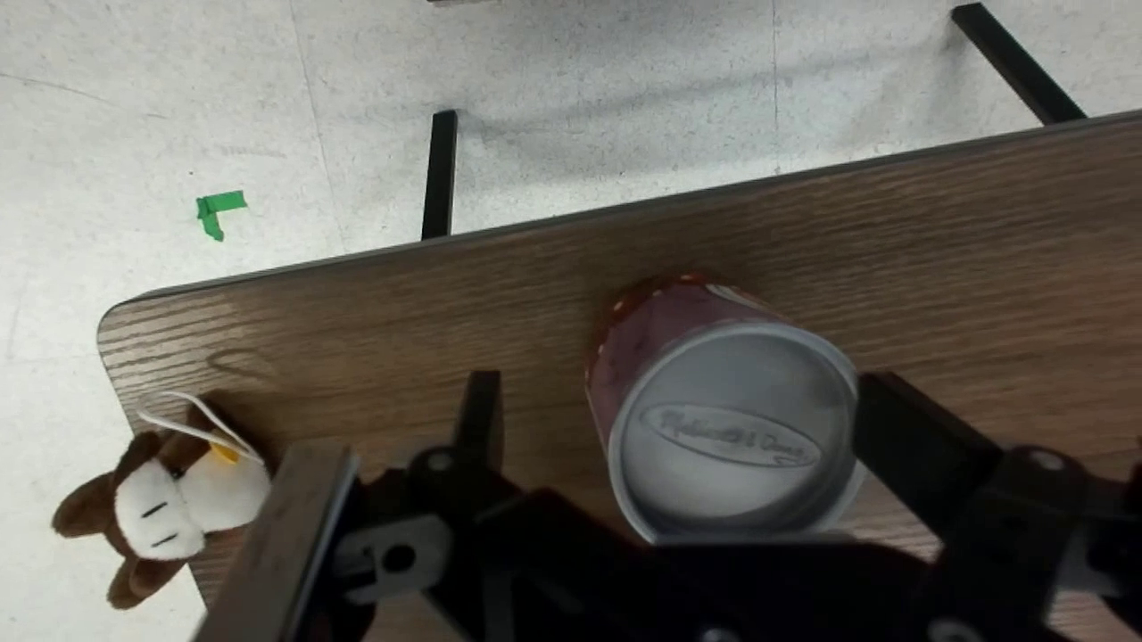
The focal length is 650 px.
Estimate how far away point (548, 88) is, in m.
0.94
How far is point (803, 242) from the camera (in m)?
0.21
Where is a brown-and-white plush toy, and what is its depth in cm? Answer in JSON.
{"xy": [184, 489], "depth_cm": 21.4}
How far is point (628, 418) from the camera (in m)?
0.16
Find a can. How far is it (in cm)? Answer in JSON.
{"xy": [719, 386], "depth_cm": 16.4}
